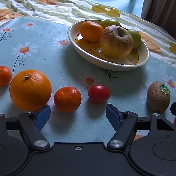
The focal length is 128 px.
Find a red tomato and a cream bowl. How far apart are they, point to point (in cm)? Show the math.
Red tomato: at (99, 93), depth ≈ 18.6 cm
Cream bowl: at (107, 65), depth ≈ 21.9 cm
Gap across the image ≈ 4.9 cm
Depth gap = 21.9 − 18.6 = 3.3 cm
Total distance = √(gap across the image² + depth gap²) = √(4.9² + 3.3²) = 5.9 cm
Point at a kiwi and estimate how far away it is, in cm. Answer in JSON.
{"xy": [158, 97], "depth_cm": 18.5}
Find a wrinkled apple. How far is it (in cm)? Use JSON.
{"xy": [116, 41], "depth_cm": 22.4}
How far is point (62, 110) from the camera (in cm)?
17.1
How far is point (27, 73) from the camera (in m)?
0.157
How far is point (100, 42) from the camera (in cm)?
24.6
